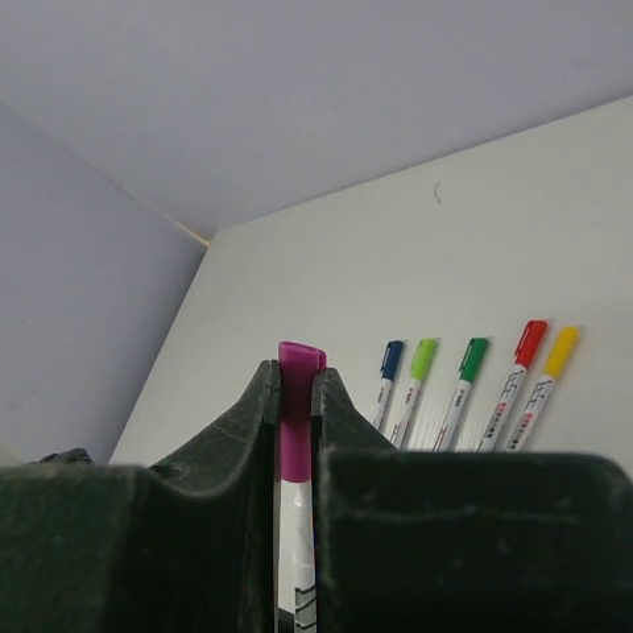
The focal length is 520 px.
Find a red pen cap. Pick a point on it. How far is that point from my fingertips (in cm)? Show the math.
Where the fingertips would meet: pixel (315, 371), depth ≈ 14.9 cm
Red pen cap: pixel (529, 346), depth ≈ 40.8 cm
Forward = object depth − fingertip depth = 40.8 − 14.9 = 25.9 cm
Right of the fingertips ≈ 16.3 cm
Down from the fingertips ≈ 1.0 cm
Distance = √(forward² + right² + down²) = √(25.9² + 16.3² + 1.0²) = 30.6 cm
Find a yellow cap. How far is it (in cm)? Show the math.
Location: (567, 336)
Opposite edges: (550, 374), (573, 326)
Span in the image = √((573 − 550)² + (374 − 326)²) = 53 px
Actual span ≈ 4.2 cm
Depth = focal length × actual span ÷ span in the image = 520 × 4.2 ÷ 53 = 41.2 cm
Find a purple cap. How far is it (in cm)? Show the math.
Location: (300, 361)
Opposite edges: (301, 344), (301, 482)
Span in the image = 482 − 344 = 138 px
Actual span ≈ 4.1 cm
Depth = focal length × actual span ÷ span in the image = 520 × 4.1 ÷ 138 = 15.4 cm
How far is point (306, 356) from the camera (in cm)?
14.4
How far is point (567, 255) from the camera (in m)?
0.433
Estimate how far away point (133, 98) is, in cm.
67.2
